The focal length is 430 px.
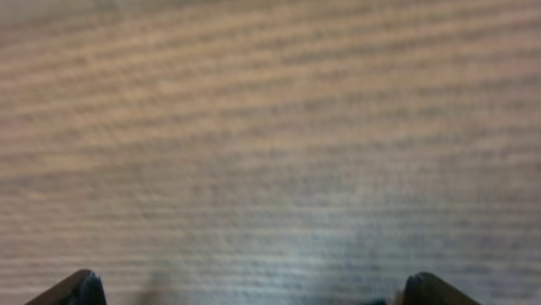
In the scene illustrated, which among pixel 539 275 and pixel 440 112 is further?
pixel 440 112

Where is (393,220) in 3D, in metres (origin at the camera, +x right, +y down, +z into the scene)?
(0.033, 0.018, 0.118)

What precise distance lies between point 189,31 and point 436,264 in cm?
11.7

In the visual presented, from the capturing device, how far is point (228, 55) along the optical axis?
15.5 cm

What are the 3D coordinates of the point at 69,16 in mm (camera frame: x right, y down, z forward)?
(-85, -57, 176)

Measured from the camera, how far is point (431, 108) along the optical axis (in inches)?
5.22

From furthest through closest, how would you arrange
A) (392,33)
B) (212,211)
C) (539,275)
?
(392,33) > (212,211) > (539,275)

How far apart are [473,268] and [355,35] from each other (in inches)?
3.27

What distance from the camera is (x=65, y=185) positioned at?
139mm

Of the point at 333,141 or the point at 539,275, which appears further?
the point at 333,141

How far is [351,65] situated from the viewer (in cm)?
14.4

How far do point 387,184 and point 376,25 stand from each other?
6.0 cm

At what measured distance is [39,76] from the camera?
0.17 metres

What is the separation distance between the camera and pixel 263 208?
125 mm

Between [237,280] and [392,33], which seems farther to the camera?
[392,33]

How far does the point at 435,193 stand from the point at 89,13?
0.15 metres

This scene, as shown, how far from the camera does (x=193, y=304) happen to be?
116mm

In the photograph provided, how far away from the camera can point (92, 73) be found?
161 mm

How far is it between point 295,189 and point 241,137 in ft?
0.08

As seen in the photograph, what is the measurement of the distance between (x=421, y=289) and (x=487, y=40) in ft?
0.30

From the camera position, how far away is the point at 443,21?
0.482ft

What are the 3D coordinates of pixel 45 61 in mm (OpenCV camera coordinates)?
(-90, -36, 168)

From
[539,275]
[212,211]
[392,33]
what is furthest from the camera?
[392,33]
